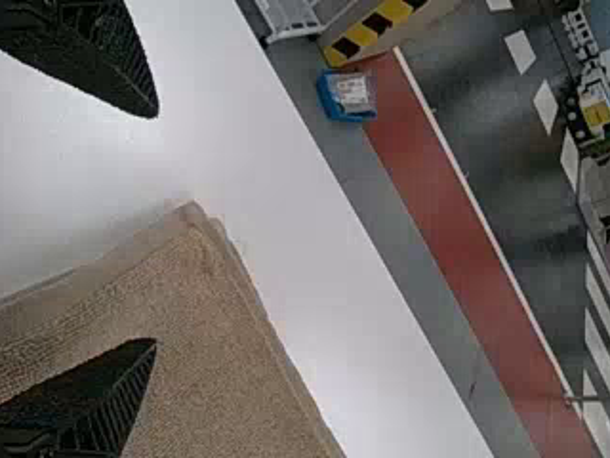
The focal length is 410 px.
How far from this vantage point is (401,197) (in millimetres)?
2119

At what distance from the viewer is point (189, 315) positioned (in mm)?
268

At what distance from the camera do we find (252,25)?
66.31 inches

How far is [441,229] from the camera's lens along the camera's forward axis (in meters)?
2.34

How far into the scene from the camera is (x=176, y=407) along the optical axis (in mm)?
248

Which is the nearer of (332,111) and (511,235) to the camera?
(332,111)

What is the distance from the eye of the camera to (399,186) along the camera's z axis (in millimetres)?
2146

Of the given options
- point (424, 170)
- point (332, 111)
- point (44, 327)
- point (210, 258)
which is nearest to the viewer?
point (44, 327)

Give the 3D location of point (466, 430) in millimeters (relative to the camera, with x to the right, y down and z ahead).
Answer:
(173, 216, 432)

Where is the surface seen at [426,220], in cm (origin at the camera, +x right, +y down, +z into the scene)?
(66.5, -4.7, 223.4)

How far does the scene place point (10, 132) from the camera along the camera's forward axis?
23.9 cm

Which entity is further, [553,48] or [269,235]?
[553,48]

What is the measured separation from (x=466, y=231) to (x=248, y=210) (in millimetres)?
2486

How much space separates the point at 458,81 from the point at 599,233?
3895 mm

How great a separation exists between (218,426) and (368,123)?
2013 millimetres

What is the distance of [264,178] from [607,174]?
9181 mm

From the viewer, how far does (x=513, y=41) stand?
232.97 inches

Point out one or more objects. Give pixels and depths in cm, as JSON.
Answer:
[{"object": "towel", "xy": [216, 353], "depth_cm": 27.4}]
